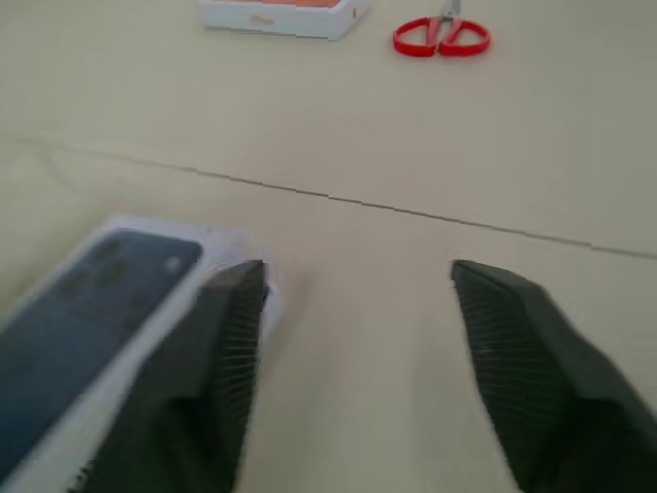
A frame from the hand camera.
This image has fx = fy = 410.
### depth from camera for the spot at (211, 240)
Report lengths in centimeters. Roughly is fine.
It's about 19 centimeters away.

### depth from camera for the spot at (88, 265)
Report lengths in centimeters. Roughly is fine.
It's about 19 centimeters away.

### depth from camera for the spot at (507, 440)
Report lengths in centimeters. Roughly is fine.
It's about 7 centimeters away.

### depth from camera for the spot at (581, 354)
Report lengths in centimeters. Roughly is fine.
It's about 6 centimeters away.

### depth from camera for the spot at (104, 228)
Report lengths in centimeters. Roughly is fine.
It's about 21 centimeters away.

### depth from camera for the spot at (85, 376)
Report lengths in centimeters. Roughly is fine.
It's about 15 centimeters away.

